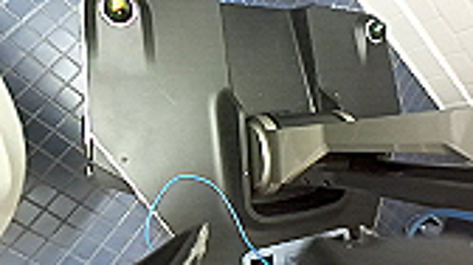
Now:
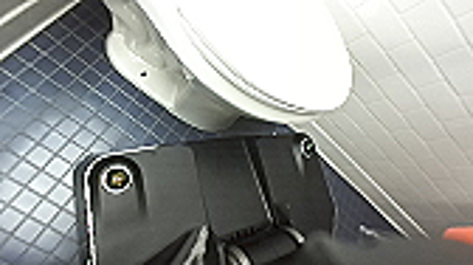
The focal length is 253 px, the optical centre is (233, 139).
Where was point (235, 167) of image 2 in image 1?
[274, 41]
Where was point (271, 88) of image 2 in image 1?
out of view
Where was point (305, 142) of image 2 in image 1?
[372, 23]
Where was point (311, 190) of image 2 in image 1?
[372, 84]
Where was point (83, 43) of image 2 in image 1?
out of view
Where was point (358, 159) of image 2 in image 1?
[438, 80]
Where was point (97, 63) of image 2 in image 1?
out of view
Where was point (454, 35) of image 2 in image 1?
out of view
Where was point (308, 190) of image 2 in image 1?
[368, 83]
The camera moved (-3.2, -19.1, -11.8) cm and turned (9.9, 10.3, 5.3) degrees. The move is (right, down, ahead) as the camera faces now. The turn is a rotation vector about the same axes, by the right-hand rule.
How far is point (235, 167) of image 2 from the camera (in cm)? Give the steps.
Same point in image 1: (274, 41)
Lens distortion: small
With the camera's turn undone = (274, 41) rotated by (-9.9, -10.3, -5.3) degrees = (221, 88)
Parallax in y = 88 - 167 = -79 px
Pixels from centre = 88 - 139 = -51 px
Depth = (focal length * move down - pixels from centre * move ahead) / parallax = (253 * (-19.1) - (-51) * (-11.8)) / (-79) = (-4832.3 - 601.8) / (-79) = -5434.1 / (-79) = 68.8 cm
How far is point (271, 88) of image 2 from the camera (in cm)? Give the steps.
Same point in image 1: out of view, so can't triangulate
Depth ≈ 50.6 cm
